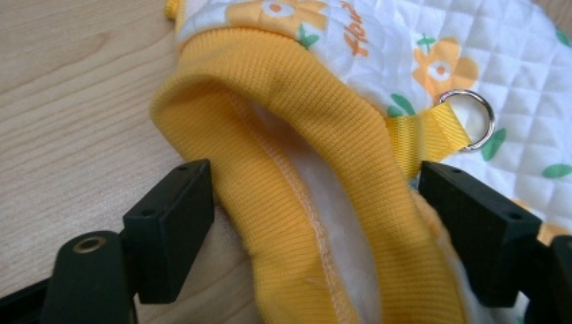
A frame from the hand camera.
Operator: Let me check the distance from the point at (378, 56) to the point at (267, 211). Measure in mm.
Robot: 60 millimetres.
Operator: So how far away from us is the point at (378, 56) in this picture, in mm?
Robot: 94 millimetres.
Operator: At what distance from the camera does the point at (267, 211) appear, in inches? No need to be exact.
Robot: 3 inches.
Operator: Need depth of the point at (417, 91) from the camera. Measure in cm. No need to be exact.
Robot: 12 centimetres.
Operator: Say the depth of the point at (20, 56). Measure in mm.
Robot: 115 millimetres.
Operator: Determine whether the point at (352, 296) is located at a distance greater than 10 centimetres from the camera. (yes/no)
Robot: No.
